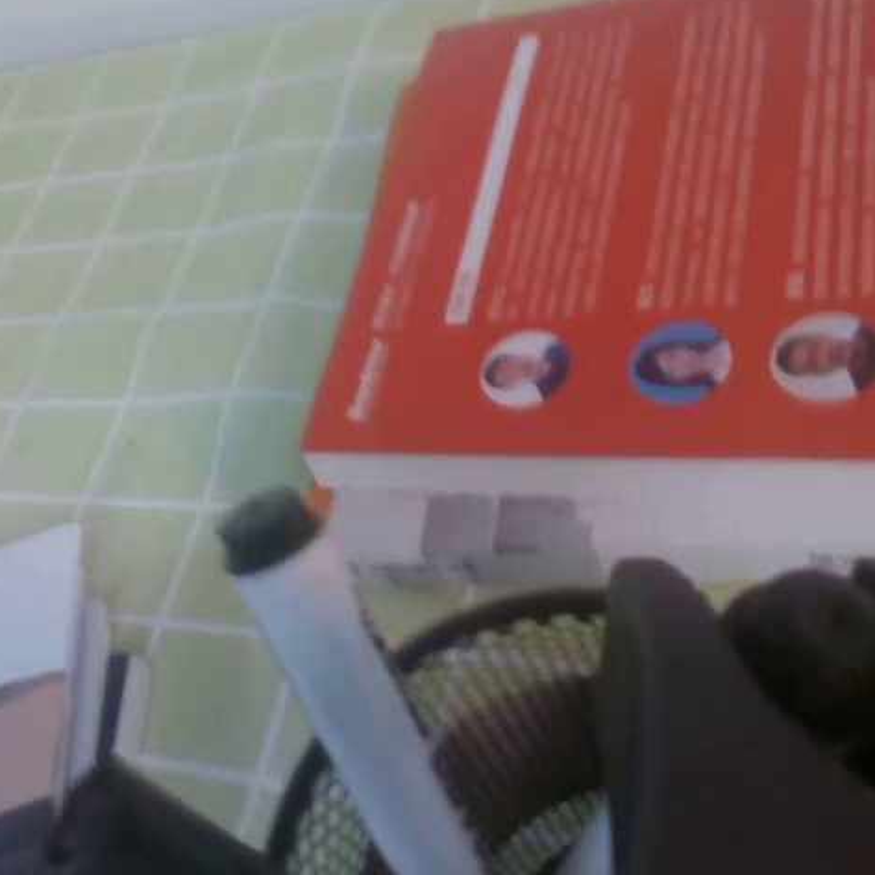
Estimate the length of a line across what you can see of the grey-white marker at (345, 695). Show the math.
Real span: about 1.3 cm
Endpoints: (309, 715), (391, 671)
Apparent span = sqrt((391 - 309)^2 + (715 - 671)^2) = 93 px
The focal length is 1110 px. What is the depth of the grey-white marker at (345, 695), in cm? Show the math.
Distance from the camera = focal length * real span / apparent span = 1110 * 1.3 / 93 = 15.5 cm
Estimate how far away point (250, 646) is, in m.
0.316
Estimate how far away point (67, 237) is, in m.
0.481
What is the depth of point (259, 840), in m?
0.281
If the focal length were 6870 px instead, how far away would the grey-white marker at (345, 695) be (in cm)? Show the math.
Distance from the camera = focal length * real span / apparent span = 6870 * 1.3 / 93 = 96.0 cm
